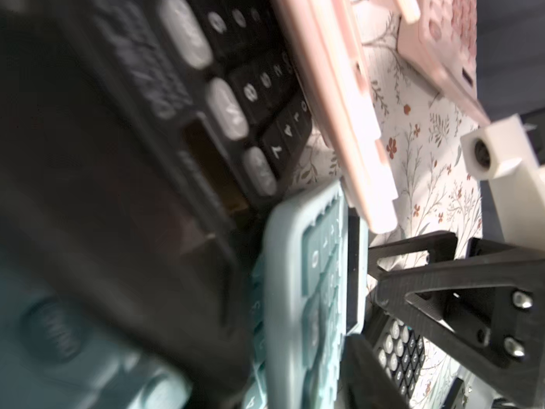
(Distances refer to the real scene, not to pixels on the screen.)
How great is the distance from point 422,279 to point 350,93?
0.105 metres

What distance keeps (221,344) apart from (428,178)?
0.901 feet

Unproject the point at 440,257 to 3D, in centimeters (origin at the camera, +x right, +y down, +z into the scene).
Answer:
(13.2, 3.8, 19.5)

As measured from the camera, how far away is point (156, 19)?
61mm

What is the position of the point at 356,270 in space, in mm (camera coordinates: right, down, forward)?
(58, 42, 175)

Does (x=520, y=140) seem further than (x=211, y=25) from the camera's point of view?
Yes

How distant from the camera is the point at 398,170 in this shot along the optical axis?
0.230 meters

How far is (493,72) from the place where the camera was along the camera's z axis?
358 mm

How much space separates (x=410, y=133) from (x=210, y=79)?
0.220 metres

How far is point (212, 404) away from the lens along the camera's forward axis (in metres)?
0.067

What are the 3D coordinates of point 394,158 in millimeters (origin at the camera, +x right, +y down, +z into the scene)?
(109, -39, 224)

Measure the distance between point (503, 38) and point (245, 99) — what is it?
450mm

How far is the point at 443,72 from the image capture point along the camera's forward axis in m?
0.192

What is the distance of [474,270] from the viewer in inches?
4.77

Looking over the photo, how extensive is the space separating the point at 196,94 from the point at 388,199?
6.7 cm

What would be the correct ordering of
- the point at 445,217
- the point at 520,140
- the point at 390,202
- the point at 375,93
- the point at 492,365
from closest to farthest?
the point at 390,202, the point at 492,365, the point at 520,140, the point at 375,93, the point at 445,217

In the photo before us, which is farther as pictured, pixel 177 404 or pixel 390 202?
pixel 390 202

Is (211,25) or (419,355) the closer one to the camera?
(211,25)

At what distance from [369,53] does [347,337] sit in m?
0.186

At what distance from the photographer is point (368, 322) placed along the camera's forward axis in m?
0.219

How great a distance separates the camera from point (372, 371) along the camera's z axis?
7.3 cm

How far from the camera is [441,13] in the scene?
20.2 cm

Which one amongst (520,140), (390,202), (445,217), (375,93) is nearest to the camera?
(390,202)
